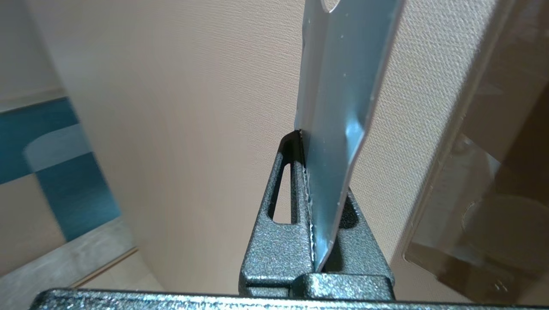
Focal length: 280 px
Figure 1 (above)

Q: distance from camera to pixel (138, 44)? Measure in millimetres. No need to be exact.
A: 311 millimeters
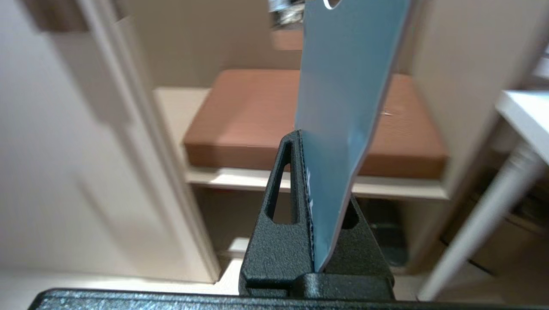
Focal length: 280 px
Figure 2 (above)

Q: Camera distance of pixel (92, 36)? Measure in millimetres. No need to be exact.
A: 415 millimeters
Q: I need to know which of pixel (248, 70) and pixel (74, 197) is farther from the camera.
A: pixel (248, 70)
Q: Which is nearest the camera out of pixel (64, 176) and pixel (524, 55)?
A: pixel (524, 55)
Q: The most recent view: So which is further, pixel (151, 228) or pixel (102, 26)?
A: pixel (151, 228)
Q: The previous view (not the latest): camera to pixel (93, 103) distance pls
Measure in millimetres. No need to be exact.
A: 565 millimeters
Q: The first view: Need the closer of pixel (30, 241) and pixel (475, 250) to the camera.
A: pixel (475, 250)
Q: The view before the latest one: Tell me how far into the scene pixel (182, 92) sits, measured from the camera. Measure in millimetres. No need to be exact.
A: 290 millimeters
